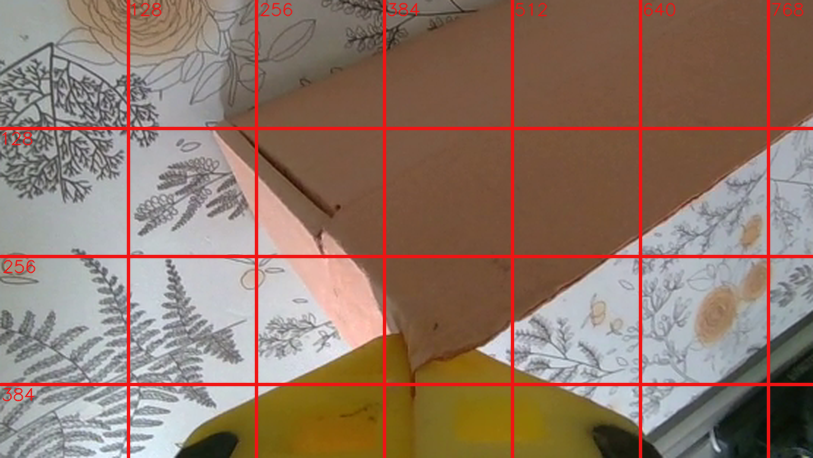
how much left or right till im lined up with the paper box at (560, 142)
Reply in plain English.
3.0 centimetres to the right, roughly.

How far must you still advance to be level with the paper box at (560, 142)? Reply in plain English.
3.5 centimetres or so.

